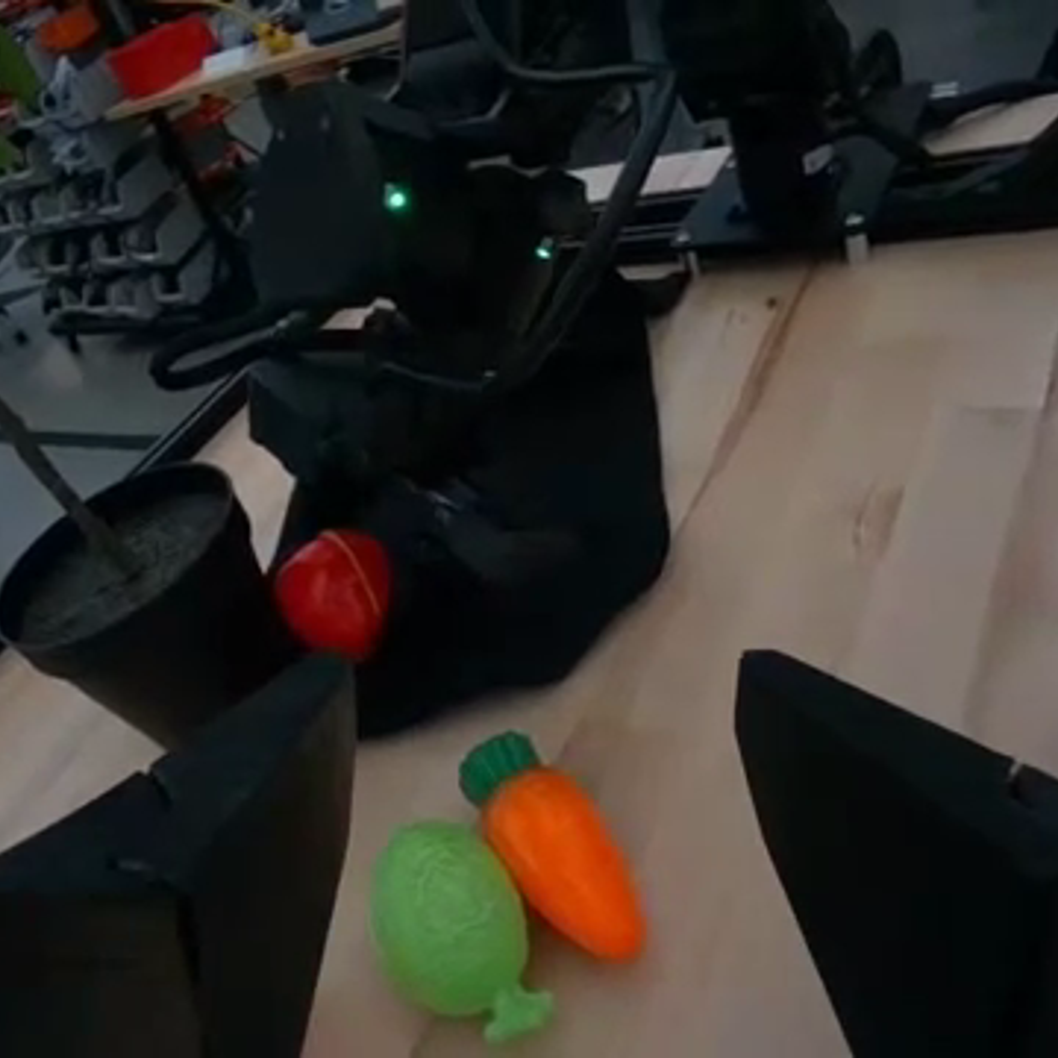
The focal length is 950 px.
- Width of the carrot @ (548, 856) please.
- About 34 millimetres.
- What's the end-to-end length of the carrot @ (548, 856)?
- Best guess, 91 millimetres.
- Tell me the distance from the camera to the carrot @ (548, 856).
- The carrot @ (548, 856) sits about 308 millimetres away.
